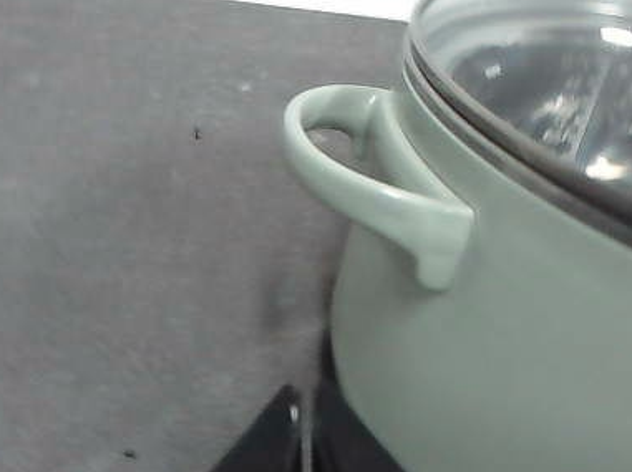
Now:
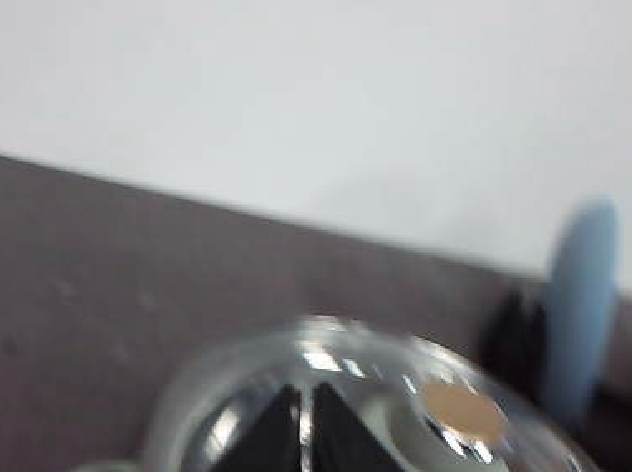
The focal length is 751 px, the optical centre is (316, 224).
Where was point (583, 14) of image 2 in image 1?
out of view
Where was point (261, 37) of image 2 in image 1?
out of view
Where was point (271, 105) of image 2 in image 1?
out of view
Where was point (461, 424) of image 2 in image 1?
out of view
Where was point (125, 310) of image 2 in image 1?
hidden
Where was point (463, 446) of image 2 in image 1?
out of view
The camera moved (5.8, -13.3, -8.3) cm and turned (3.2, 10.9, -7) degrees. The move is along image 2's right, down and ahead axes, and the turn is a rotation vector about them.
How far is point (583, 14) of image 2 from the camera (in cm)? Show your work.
Same point in image 1: out of view, so can't triangulate
Estimated depth ~ 74.1 cm
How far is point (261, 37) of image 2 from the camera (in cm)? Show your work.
Same point in image 1: out of view, so can't triangulate
Estimated depth ~ 72.0 cm
